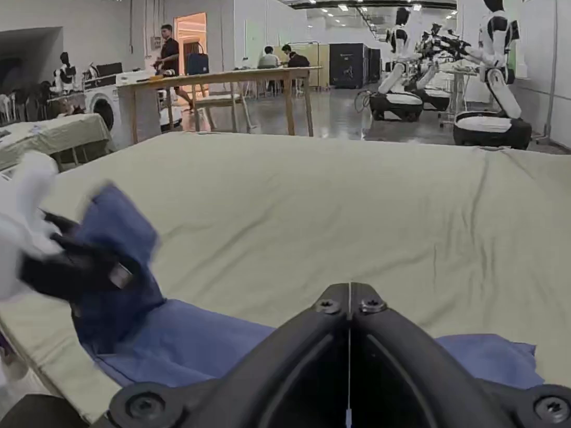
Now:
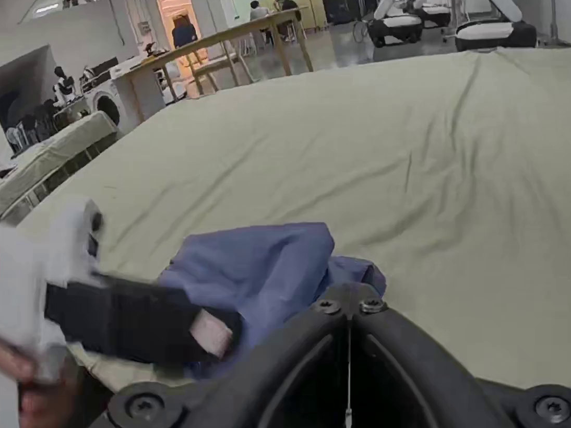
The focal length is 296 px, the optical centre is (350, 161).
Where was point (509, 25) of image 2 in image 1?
[507, 121]
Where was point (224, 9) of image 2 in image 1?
[235, 47]
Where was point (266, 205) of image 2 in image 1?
[297, 276]
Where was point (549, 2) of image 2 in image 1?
[547, 102]
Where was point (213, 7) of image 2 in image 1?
[225, 42]
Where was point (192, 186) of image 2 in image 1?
[207, 235]
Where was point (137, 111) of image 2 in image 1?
[132, 126]
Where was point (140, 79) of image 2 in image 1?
[142, 93]
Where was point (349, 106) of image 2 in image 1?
[369, 185]
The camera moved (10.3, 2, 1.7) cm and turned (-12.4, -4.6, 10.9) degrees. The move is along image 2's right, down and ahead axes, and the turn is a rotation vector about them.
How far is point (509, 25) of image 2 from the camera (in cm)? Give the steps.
In image 1: (507, 121)
Lens distortion: too large to triangulate
Depth by eye ≈ 204.4 cm
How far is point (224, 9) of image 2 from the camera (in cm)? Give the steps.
In image 1: (235, 47)
Lens distortion: too large to triangulate
Depth by eye ≈ 616.4 cm
